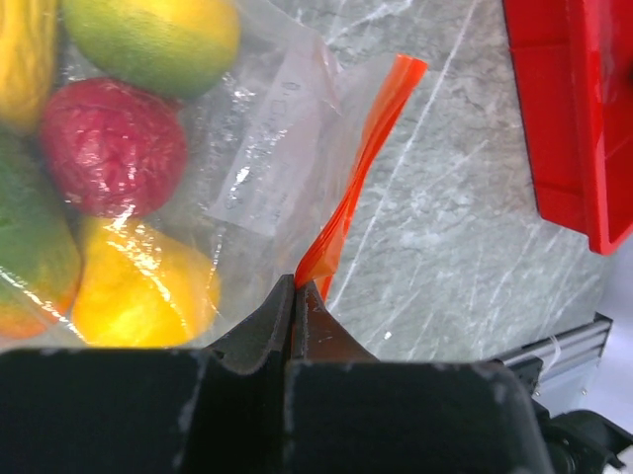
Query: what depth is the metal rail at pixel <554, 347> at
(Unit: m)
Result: Approx. 0.559m
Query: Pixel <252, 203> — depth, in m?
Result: Approx. 0.274m
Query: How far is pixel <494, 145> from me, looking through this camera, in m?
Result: Approx. 0.366m
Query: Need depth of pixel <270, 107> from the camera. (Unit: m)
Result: Approx. 0.259m
